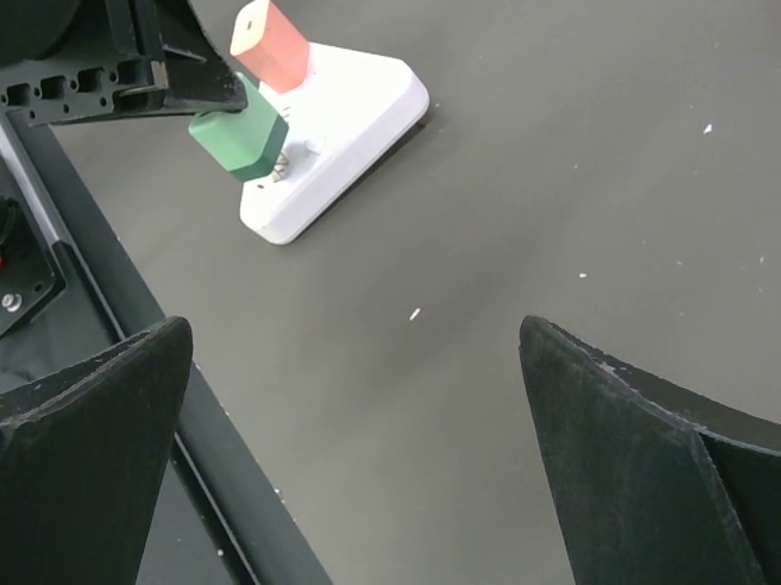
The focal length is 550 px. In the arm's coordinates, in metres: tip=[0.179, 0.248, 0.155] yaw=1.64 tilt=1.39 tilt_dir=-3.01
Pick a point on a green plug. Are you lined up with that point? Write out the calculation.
Green plug: at (246, 138)
Where the gripper would land if lowered straight down: (452, 429)
Gap right in the picture ≈ -0.082 m
Gap up in the picture ≈ 0.137 m
Picture right, in the arm's axes = (cos(yaw), sin(yaw)) = (cos(1.64), sin(1.64)) = (-0.069, 0.998)
Picture up, in the arm's axes = (-sin(yaw), cos(yaw)) = (-0.998, -0.069)
Move = gap right × picture right + gap up × picture up = -0.082 × (-0.069, 0.998) + 0.137 × (-0.998, -0.069) = (-0.131, -0.091) m
New position = tip + move = (0.179, 0.248) + (-0.131, -0.091) = (0.048, 0.157) m
Length of the move = √((-0.131)² + (-0.091)²) = 0.160 m
Lined up (within 0.02 m)? 0.160 ≥ 0.02, so no
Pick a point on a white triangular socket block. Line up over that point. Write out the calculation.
White triangular socket block: at (358, 102)
Where the gripper would land if lowered straight down: (452, 429)
Gap right in the picture ≈ -0.032 m
Gap up in the picture ≈ 0.179 m
Picture right, in the arm's axes = (cos(yaw), sin(yaw)) = (cos(1.64), sin(1.64)) = (-0.069, 0.998)
Picture up, in the arm's axes = (-sin(yaw), cos(yaw)) = (-0.998, -0.069)
Move = gap right × picture right + gap up × picture up = -0.032 × (-0.069, 0.998) + 0.179 × (-0.998, -0.069) = (-0.176, -0.044) m
New position = tip + move = (0.179, 0.248) + (-0.176, -0.044) = (0.003, 0.204) m
Length of the move = √((-0.176)² + (-0.044)²) = 0.181 m
Lined up already (within 0.02 m)? 0.181 ≥ 0.02, so no
